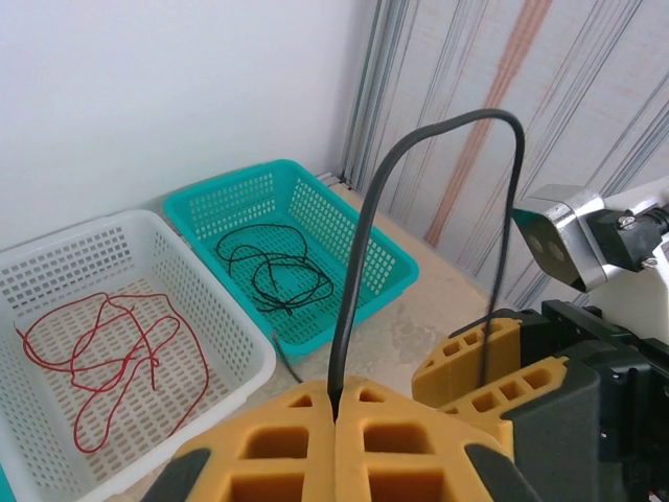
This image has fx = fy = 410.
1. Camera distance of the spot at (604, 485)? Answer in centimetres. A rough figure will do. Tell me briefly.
The spot at (604, 485) sits 16 cm from the camera.
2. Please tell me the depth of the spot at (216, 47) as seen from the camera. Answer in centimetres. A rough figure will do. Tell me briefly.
The range from the camera to the spot at (216, 47) is 61 cm.
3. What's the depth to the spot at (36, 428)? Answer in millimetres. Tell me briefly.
The estimated depth of the spot at (36, 428) from the camera is 434 mm.
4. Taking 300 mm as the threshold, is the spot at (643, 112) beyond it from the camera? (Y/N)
Y
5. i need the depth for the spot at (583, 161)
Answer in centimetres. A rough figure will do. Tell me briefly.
Along the camera's viewing axis, the spot at (583, 161) is 61 cm out.
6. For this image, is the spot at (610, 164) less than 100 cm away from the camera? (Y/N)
Y
